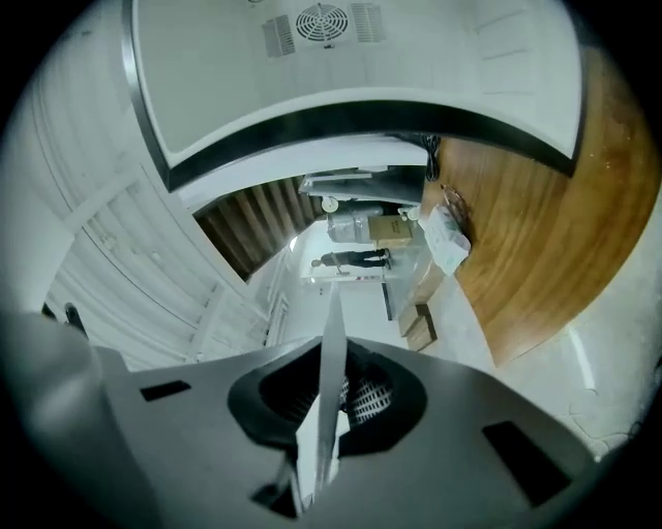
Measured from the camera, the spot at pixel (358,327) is 9.7 feet away.
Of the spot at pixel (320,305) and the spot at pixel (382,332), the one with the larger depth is the spot at pixel (320,305).
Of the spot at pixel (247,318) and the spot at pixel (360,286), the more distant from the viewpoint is the spot at pixel (360,286).
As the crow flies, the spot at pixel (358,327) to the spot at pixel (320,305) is 3.2 feet.
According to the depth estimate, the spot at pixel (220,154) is 0.3 feet from the camera.
